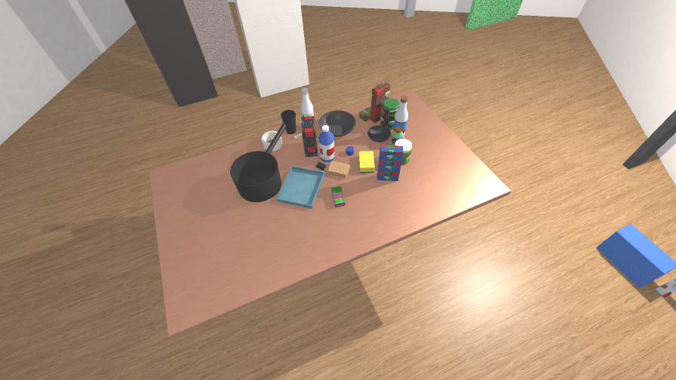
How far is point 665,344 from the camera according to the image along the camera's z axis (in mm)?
1726

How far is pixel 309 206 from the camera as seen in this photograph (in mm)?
1388

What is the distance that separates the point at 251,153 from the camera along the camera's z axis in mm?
1456

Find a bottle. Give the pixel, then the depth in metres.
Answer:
[401, 115], 1.518 metres

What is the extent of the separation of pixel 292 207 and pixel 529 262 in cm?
155.4

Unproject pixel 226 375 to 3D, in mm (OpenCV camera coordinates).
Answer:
(-572, 956, 1692)

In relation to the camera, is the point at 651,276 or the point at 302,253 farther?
the point at 651,276

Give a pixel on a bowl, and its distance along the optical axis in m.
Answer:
(379, 133), 1.661 m

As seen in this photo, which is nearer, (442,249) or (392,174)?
(392,174)

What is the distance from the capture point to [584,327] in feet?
5.87

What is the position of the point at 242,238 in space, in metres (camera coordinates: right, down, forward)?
(-0.381, 0.194, 1.316)

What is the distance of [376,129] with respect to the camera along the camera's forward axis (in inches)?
65.59

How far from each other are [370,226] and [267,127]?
1.82 meters

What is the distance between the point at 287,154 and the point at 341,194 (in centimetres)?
37.4

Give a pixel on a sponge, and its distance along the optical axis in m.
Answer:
[366,161], 1.502 m

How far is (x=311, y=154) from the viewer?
5.159 feet

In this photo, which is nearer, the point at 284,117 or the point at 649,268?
the point at 284,117

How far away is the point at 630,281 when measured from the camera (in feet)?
6.36

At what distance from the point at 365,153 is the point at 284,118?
0.43 metres

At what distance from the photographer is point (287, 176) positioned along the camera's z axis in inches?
58.52
